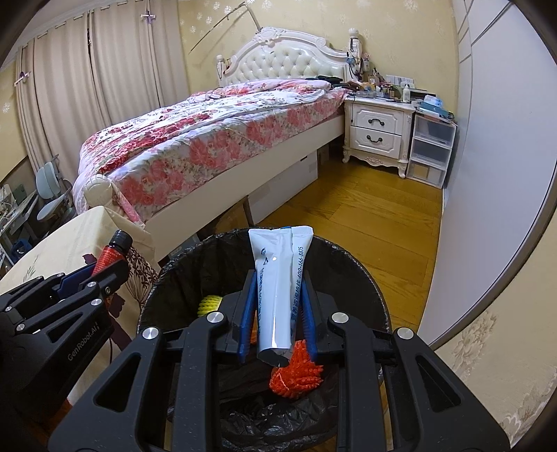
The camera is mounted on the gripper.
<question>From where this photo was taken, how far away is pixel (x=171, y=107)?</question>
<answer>Around 71.4 inches.</answer>
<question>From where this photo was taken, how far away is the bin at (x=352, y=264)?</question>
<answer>Around 9.2 inches.</answer>
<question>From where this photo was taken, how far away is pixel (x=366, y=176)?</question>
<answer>Around 58.5 inches.</answer>
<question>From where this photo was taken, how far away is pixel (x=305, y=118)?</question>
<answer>Around 43.4 inches.</answer>
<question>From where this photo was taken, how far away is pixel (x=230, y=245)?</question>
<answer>Around 11.4 inches.</answer>
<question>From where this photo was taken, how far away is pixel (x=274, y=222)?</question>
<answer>Around 47.0 inches.</answer>
